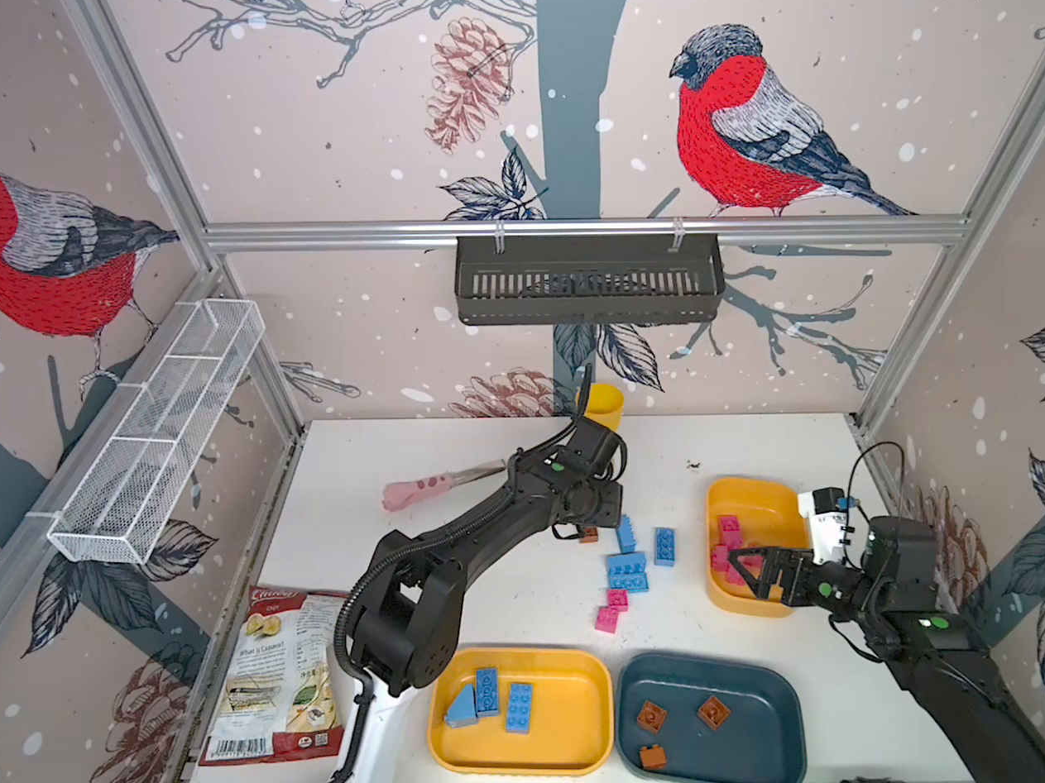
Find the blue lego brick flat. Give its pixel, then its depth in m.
(520, 700), 0.861 m
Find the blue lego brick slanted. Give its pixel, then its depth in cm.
(462, 711), 83.8 cm
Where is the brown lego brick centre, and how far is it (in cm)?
(713, 711), 84.5 cm
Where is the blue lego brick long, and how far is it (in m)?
(487, 701), 0.852 m
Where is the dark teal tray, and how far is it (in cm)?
(761, 746), 81.9 cm
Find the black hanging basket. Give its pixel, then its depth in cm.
(538, 284), 109.4 cm
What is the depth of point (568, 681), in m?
0.887
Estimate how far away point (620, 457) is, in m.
0.802
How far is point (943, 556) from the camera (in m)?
1.048
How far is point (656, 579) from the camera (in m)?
0.999
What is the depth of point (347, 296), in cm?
107.9
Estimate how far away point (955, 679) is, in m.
0.528
